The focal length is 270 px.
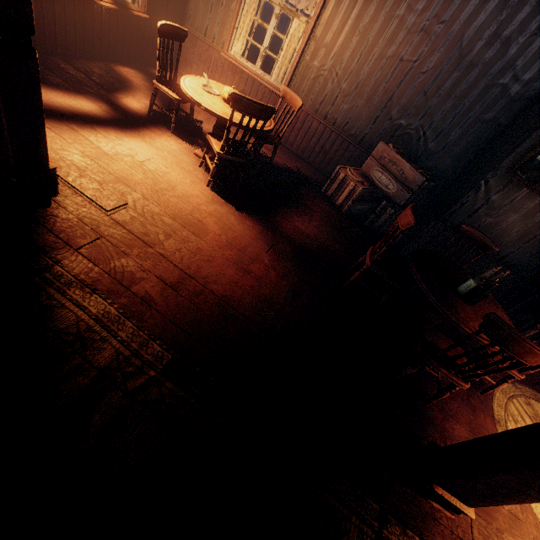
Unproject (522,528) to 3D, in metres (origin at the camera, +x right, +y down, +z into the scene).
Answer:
(2.23, 2.28, 2.38)

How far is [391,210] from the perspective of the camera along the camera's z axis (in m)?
4.79

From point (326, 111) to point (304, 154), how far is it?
3.10 feet

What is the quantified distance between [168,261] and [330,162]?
4.68m

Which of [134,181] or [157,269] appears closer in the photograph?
[157,269]

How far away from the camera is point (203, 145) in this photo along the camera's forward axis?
14.2 ft

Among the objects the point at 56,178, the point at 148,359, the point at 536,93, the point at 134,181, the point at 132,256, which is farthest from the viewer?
the point at 536,93

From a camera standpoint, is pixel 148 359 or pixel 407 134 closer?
pixel 148 359

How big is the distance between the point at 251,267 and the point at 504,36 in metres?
5.24

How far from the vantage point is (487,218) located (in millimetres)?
4266

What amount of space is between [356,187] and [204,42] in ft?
15.1

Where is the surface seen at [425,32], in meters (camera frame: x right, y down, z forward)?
(2.54, -3.87, 4.40)

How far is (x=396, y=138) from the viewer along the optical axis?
5289 mm

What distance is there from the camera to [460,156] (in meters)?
5.02

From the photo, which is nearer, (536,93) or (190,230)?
(190,230)

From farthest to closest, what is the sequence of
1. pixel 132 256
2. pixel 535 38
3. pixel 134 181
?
1. pixel 535 38
2. pixel 134 181
3. pixel 132 256

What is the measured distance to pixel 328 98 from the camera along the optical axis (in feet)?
17.7

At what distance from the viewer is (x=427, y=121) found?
4.96 metres

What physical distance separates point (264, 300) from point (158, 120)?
3.57 meters

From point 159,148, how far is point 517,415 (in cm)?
586

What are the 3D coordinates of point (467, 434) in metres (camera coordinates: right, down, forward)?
(2.06, 1.72, 2.82)

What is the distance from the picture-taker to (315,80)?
5.34 meters

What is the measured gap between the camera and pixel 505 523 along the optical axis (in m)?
2.34
